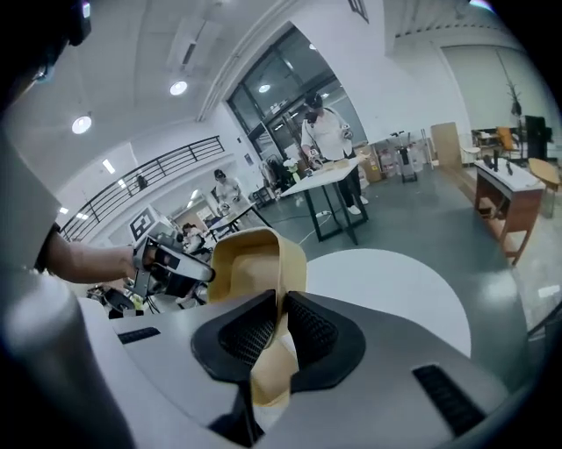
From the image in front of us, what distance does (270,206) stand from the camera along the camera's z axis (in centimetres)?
431.5

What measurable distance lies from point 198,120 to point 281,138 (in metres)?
3.36

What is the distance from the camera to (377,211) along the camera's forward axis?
1464 mm

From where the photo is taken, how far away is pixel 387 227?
1.17 metres

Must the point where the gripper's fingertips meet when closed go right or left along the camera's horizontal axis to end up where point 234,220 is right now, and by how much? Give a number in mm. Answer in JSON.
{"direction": "left", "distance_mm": 622}

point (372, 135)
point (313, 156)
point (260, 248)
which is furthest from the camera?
point (372, 135)

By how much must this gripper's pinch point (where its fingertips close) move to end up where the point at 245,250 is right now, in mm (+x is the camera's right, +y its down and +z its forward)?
(-47, -20, 83)

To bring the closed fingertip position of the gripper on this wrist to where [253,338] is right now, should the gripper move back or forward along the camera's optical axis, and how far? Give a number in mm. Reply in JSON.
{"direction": "back", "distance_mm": 34}

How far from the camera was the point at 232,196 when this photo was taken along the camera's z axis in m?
2.51

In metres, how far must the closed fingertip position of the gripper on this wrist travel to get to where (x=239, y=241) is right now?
0.10

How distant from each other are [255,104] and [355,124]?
9.991 feet

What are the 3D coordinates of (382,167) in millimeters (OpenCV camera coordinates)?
(1903, -1141, 2055)

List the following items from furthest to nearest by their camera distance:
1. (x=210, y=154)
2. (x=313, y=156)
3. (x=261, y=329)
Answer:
(x=210, y=154) > (x=313, y=156) > (x=261, y=329)

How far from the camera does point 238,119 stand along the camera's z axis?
12.318 ft

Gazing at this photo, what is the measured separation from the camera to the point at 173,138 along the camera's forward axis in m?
3.21

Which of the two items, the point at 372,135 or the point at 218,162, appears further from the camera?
the point at 218,162

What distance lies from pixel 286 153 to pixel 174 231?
4.20 metres

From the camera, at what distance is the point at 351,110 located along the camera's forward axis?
2.19m

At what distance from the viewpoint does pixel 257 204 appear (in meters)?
4.92

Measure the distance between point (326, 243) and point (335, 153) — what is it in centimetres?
102.7

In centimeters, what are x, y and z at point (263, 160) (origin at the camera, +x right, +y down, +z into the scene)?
(-60.6, -225.3, 411.5)

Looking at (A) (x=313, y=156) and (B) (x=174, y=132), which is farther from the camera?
(B) (x=174, y=132)

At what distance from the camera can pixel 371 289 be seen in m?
0.25

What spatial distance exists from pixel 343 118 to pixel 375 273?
356.4 centimetres

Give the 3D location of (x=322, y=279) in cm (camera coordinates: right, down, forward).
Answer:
(11.3, 14.4, 35.1)

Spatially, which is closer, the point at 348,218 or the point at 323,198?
the point at 348,218

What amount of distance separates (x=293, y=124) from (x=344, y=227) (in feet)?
10.68
